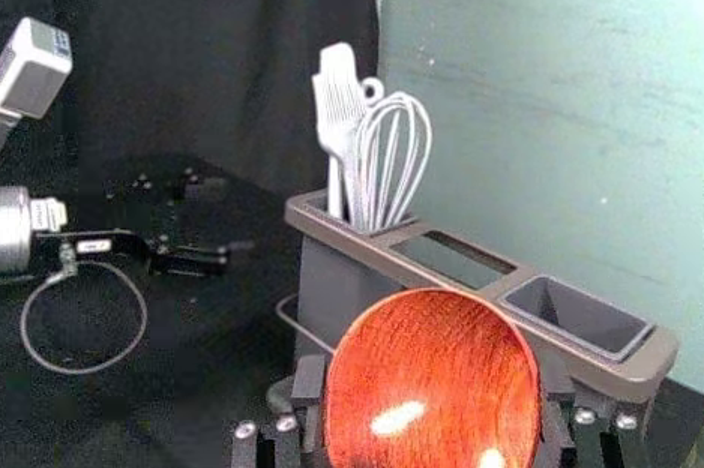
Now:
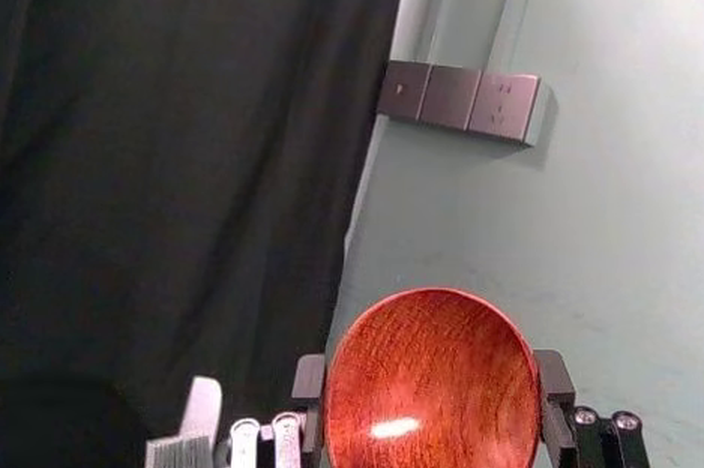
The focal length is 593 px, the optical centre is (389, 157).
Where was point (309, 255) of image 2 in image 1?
[347, 19]
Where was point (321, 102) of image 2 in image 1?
out of view
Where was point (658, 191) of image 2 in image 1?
out of view
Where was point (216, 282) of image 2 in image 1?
[268, 55]
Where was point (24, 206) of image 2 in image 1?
[84, 2]
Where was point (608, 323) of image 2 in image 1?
[632, 20]
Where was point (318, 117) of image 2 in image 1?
out of view
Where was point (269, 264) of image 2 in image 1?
[311, 32]
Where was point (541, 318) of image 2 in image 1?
[570, 31]
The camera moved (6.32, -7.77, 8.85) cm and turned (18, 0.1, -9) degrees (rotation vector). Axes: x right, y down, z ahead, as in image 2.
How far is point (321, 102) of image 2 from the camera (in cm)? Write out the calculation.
Same point in image 1: out of view, so can't triangulate
Depth ≈ 90.1 cm
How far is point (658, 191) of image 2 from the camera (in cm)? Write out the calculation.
Same point in image 1: out of view, so can't triangulate
Depth ≈ 68.3 cm
